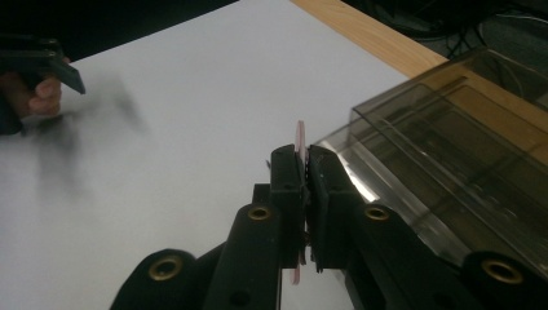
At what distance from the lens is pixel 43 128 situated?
14.36 inches

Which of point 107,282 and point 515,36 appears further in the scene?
point 515,36

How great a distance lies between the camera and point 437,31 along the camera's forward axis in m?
1.362

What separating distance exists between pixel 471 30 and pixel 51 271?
1778 mm

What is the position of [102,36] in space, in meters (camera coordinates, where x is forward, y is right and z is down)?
(0.493, -0.302, -0.209)

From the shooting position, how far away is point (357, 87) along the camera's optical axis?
1.184 ft

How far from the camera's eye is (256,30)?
1.512 feet

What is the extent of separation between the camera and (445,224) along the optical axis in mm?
161

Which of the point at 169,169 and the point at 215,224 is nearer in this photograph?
the point at 215,224

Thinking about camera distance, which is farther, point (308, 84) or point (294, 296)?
point (308, 84)

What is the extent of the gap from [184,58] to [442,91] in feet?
1.159

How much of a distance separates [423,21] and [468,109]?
1.400 metres

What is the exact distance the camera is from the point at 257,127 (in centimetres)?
33.5

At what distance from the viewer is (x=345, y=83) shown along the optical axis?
36.7cm

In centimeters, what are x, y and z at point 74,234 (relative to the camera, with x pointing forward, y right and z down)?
(27.3, -19.5, 7.8)

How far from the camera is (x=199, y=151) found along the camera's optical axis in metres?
0.320

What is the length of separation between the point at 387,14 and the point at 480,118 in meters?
1.373
